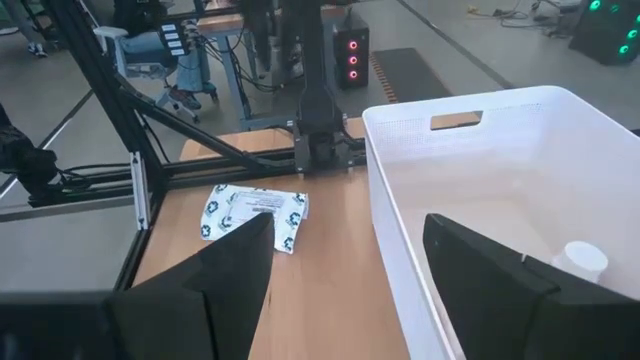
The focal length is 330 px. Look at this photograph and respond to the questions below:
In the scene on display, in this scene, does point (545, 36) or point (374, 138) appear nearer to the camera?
point (374, 138)

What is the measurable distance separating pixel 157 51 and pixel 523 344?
10.318 feet

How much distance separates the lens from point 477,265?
79 millimetres

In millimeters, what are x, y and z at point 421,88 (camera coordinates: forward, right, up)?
(2746, 857, 777)

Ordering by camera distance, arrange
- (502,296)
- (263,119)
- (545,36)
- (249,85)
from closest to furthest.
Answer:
(502,296), (263,119), (249,85), (545,36)

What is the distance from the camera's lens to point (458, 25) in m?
3.801

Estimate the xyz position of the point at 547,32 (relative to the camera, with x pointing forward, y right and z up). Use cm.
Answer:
(351.1, 248.5, 161.5)

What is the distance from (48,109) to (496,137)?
3.304 m

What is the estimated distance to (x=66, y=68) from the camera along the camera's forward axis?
10.812 feet

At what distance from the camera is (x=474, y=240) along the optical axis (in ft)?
0.276

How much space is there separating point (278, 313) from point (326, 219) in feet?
0.638

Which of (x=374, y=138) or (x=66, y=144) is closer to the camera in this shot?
(x=374, y=138)

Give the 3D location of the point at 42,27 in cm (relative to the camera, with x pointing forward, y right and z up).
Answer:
(339.6, -294.1, 161.2)

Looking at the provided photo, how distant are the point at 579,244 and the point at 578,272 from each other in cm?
3.8

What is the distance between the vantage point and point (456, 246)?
0.288ft

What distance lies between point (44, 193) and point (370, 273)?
678 millimetres

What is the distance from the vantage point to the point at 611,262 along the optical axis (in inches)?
17.00

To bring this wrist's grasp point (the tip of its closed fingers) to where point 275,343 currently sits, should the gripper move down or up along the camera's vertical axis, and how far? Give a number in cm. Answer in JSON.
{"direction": "down", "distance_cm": 20.8}

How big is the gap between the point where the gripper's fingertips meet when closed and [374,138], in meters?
0.403

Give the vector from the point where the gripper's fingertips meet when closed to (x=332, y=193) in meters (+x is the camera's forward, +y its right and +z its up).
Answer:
(0.553, 0.014, -0.009)

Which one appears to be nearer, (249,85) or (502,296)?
(502,296)

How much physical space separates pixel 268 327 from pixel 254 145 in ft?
1.522

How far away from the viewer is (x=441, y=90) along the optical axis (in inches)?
105.98

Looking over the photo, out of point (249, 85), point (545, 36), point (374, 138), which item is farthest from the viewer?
point (545, 36)

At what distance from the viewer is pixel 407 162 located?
1.801ft

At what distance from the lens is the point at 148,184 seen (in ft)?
2.188

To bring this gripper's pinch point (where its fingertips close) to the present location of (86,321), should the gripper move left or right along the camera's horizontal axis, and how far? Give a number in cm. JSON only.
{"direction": "left", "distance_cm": 3.6}
